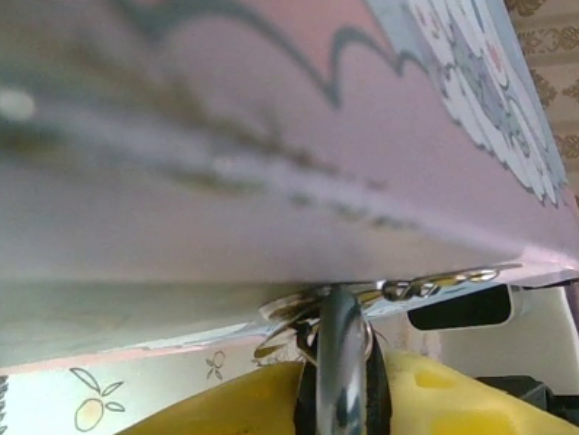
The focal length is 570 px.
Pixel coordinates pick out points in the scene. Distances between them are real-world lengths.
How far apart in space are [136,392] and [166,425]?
0.312ft

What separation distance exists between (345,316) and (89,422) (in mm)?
98

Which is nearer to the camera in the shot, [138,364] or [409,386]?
[409,386]

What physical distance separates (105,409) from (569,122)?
26.88 inches

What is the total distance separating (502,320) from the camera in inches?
7.48

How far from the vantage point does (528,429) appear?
0.221 ft

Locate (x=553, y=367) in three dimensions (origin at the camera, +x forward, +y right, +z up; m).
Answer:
(0.196, 0.093, -0.053)

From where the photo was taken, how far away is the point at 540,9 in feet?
2.305

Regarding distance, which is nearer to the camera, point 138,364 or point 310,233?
point 310,233

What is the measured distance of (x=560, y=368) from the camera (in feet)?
0.641

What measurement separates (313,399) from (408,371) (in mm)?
15

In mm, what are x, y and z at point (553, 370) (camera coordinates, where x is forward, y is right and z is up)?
(196, 93, -54)

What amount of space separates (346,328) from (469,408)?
0.019 m

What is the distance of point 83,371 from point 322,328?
0.299 feet

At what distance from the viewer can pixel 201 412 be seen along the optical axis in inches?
3.00

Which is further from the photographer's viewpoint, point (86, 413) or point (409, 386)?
point (86, 413)

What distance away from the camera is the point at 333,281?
0.279 feet

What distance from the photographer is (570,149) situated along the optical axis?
0.679 m

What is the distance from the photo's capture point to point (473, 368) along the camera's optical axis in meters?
0.211

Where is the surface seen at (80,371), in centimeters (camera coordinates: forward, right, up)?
(14.7, -5.1, -3.8)

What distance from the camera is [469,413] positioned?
0.072m
